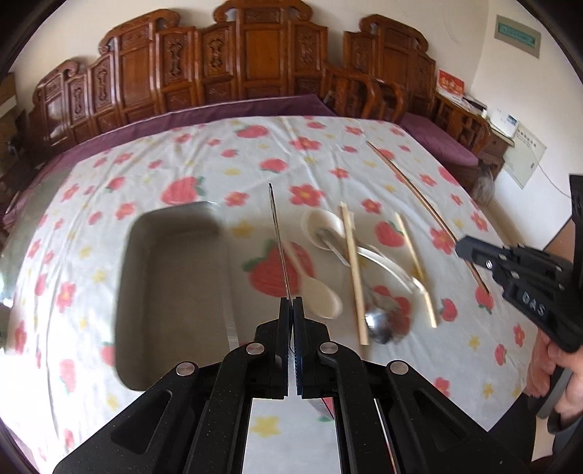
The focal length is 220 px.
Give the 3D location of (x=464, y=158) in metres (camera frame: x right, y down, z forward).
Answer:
(0.860, -0.448, 0.797)

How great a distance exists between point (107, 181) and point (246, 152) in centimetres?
33.5

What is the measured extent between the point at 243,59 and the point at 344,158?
0.946 m

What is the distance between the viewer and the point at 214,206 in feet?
0.828

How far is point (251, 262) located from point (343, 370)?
216 millimetres

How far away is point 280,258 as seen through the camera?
277 mm

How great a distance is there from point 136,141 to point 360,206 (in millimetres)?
614

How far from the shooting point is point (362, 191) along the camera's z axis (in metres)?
0.367

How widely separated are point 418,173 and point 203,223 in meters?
0.458

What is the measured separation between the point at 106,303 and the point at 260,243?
0.232 m

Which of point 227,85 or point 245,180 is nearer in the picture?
point 245,180

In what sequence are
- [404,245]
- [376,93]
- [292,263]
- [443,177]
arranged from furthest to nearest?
[376,93] > [443,177] > [404,245] > [292,263]

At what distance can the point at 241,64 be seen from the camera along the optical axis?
0.844 meters

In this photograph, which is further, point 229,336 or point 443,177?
point 443,177

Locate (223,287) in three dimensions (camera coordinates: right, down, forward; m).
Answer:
(-0.078, 0.045, 0.248)

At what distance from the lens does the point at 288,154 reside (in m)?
0.425

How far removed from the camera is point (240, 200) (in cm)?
33.4

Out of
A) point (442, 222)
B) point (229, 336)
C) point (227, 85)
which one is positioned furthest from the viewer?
point (227, 85)

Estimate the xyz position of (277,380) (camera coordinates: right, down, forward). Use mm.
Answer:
(-5, 46, 69)

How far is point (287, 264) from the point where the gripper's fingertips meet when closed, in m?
0.142

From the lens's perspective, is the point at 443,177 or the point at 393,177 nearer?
the point at 393,177

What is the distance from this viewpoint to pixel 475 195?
3.900 ft

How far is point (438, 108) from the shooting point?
104.1cm

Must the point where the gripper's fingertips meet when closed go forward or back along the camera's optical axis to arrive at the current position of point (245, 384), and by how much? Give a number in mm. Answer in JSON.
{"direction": "back", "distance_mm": 68}

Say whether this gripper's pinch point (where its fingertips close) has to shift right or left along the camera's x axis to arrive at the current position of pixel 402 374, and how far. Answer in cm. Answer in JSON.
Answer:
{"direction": "right", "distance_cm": 3.8}

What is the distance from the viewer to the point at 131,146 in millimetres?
457

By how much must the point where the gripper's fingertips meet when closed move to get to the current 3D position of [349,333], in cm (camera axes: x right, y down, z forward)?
(6.3, 5.7, 9.4)
